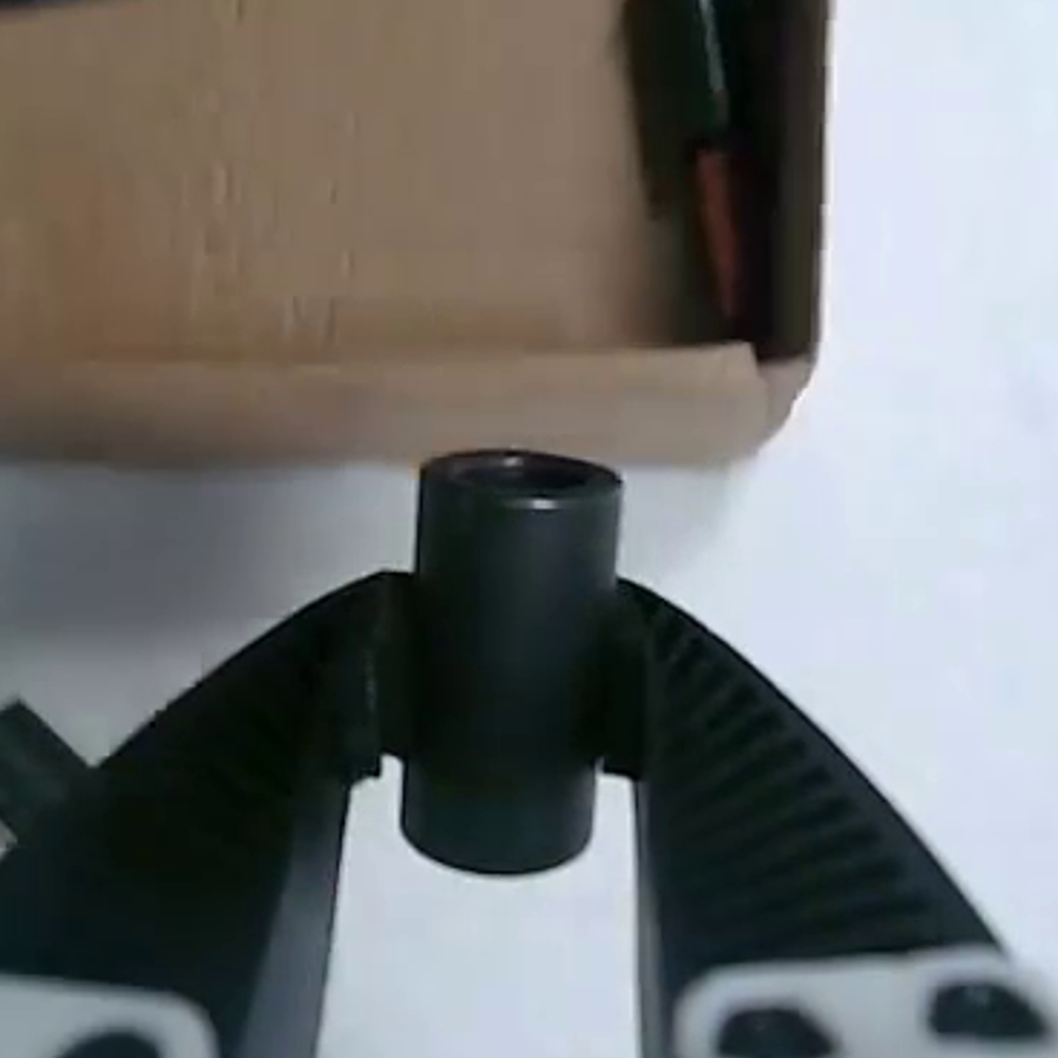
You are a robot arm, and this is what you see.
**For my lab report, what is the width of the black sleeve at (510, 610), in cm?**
That'd be about 2.1 cm.

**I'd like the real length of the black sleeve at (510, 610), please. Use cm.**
I make the black sleeve at (510, 610) about 4.3 cm.

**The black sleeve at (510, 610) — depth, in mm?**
It's about 126 mm away.

